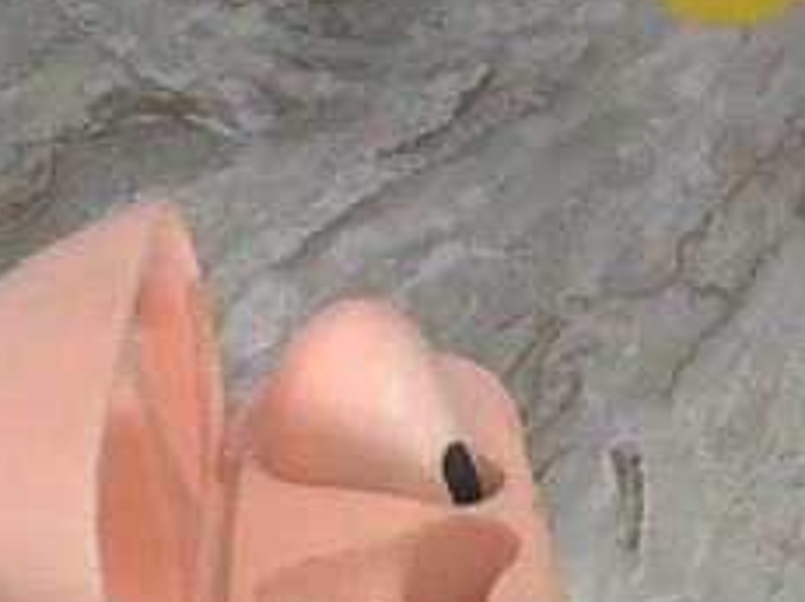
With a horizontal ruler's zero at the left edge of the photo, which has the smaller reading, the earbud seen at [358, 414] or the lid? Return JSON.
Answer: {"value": "the lid"}
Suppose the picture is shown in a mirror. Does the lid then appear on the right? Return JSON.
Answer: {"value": "yes"}
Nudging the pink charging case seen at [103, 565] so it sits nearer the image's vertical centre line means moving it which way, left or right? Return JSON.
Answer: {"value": "right"}
